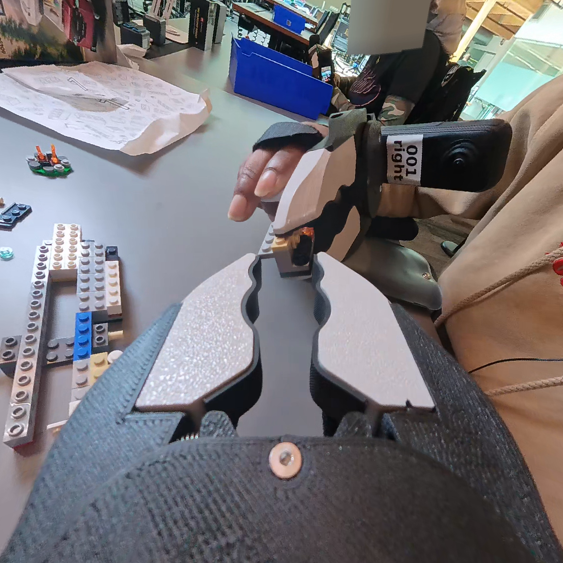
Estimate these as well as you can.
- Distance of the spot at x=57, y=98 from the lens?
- The depth is 33.7cm.
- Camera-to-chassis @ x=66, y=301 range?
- Its depth is about 18.9cm.
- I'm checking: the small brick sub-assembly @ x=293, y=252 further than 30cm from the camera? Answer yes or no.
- No.
